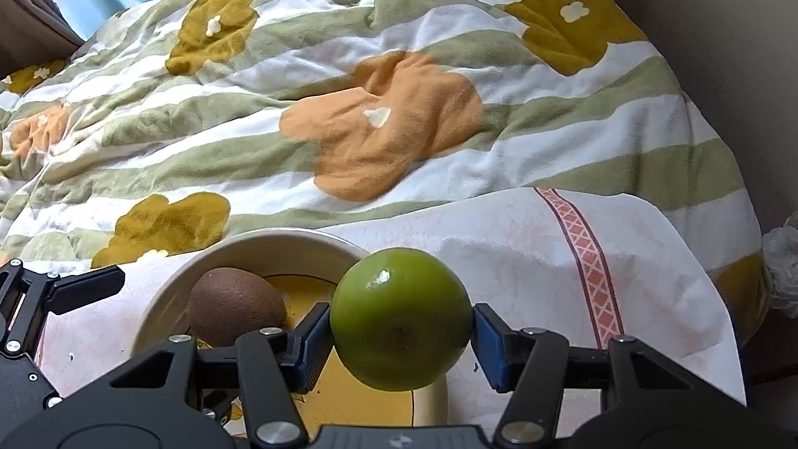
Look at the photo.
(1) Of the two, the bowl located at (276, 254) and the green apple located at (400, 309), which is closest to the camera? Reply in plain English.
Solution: Between the bowl located at (276, 254) and the green apple located at (400, 309), the lens is nearest to the green apple.
